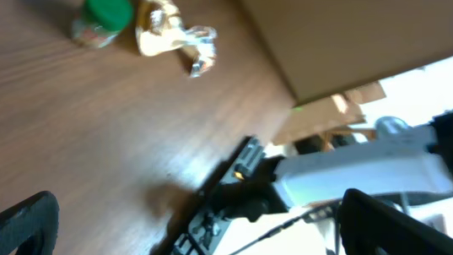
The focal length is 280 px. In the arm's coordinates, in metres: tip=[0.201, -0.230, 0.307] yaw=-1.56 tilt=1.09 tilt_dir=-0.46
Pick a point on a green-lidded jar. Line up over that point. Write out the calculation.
Green-lidded jar: pixel (105, 14)
Spot straight below the gripper: (20, 230)
Offset right in the picture ~ 0.017 m
Offset up in the picture ~ 0.282 m
Picture right, in the arm's axes = (cos(yaw), sin(yaw)) = (cos(-1.56), sin(-1.56)) = (0.011, -1.000)
Picture up, in the arm's axes = (-sin(yaw), cos(yaw)) = (1.000, 0.011)
Move = offset right * picture right + offset up * picture up = 0.017 * (0.011, -1.000) + 0.282 * (1.000, 0.011) = (0.282, -0.014) m
New position = tip + move = (0.201, -0.230) + (0.282, -0.014) = (0.483, -0.244) m
Length of the move = sqrt(0.282**2 + (-0.014)**2) = 0.282 m
Lined up before moving (within 0.02 m)? 0.282 >= 0.02, so no
